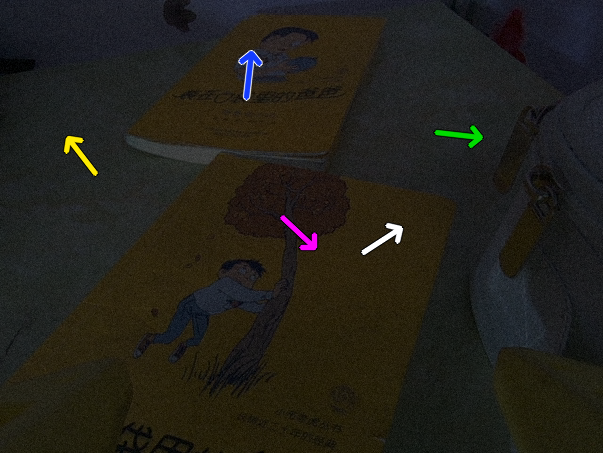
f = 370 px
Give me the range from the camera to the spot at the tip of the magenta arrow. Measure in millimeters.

173 millimetres

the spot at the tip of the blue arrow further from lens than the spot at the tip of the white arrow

yes

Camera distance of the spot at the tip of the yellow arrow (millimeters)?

276 millimetres

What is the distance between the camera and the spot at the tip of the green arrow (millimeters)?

243 millimetres

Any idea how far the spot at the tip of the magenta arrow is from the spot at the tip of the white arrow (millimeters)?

42 millimetres

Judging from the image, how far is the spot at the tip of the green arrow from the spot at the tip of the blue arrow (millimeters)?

199 millimetres

